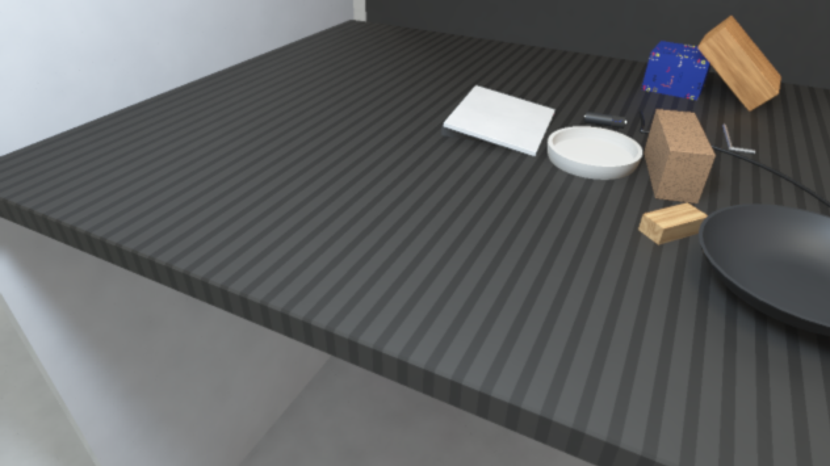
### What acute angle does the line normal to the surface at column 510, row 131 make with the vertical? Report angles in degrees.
9°

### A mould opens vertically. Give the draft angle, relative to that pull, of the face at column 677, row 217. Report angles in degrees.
89°

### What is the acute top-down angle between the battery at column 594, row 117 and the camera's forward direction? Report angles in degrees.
70°

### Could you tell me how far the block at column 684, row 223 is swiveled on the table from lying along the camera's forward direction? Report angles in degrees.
67°

